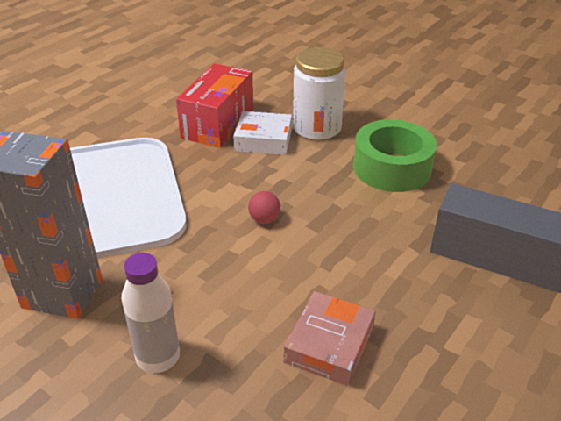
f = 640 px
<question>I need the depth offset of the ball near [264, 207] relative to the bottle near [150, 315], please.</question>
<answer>8.2 inches</answer>
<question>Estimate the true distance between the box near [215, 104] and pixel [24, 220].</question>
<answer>15.1 inches</answer>
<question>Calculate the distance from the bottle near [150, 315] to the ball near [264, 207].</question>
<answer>10.0 inches</answer>
